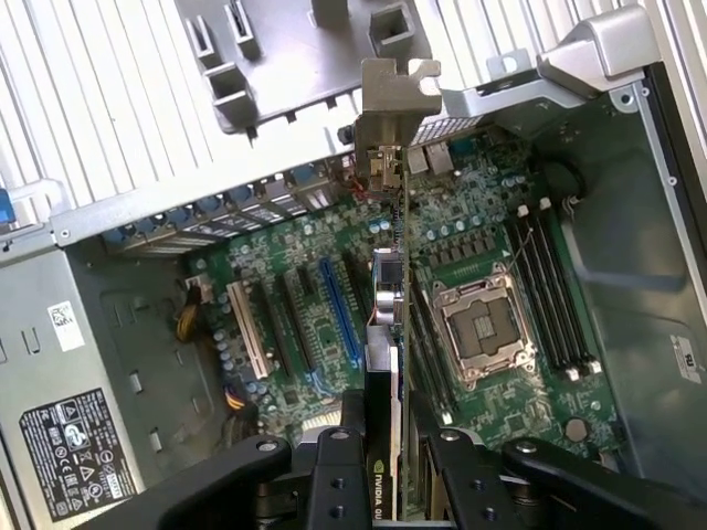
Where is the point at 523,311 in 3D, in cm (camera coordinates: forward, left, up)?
(38.1, -14.8, -3.7)

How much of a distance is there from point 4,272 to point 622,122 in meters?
0.360

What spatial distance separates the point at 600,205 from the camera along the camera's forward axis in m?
0.315

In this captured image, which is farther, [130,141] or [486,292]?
[130,141]

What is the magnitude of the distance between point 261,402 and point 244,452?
0.294 metres

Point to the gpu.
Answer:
[387, 330]

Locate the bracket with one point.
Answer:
(392,98)

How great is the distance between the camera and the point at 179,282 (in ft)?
1.220

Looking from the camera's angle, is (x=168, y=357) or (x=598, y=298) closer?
(x=168, y=357)

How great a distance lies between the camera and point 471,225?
379 millimetres

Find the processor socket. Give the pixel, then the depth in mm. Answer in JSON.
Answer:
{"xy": [483, 326], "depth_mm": 381}

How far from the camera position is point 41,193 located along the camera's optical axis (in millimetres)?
265

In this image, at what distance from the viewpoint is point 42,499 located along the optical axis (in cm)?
24.3

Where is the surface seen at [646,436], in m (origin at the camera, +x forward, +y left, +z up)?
(0.351, -0.238, -0.136)

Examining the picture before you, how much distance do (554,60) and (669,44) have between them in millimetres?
265

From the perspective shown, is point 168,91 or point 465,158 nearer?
point 465,158

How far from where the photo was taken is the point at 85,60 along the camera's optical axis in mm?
401

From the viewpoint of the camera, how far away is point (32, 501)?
243 millimetres

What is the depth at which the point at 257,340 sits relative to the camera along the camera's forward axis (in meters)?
0.377

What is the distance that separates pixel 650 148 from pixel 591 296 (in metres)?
0.167
